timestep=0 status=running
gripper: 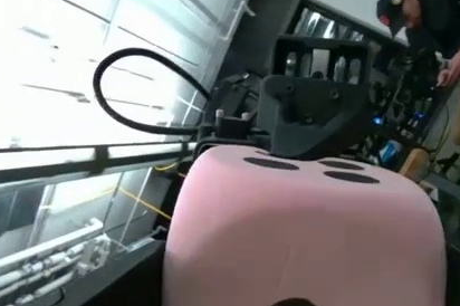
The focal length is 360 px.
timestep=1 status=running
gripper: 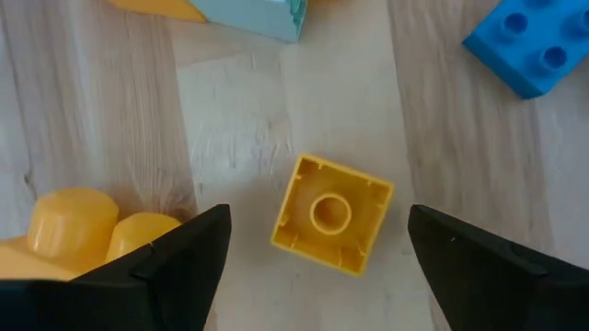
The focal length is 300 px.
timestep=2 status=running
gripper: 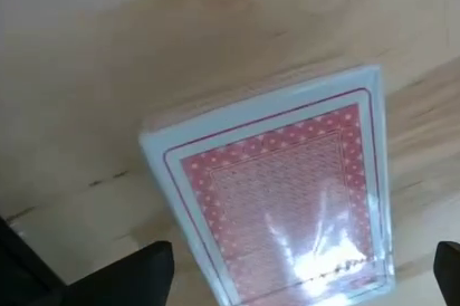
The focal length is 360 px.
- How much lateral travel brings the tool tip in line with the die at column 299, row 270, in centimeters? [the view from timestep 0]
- 0.4 cm to the left
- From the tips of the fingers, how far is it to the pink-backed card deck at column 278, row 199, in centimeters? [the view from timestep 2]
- Around 2.9 cm
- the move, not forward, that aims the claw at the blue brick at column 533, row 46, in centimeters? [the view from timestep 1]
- 6.9 cm to the right; 6.0 cm up
